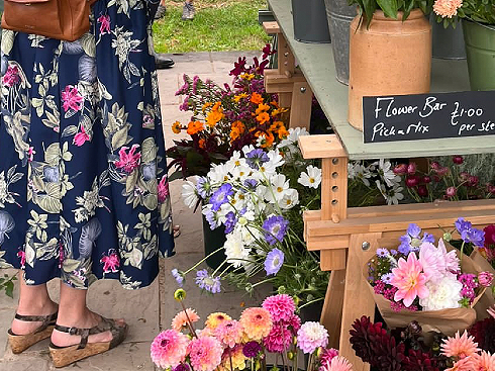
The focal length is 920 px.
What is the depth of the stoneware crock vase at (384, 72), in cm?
193.8
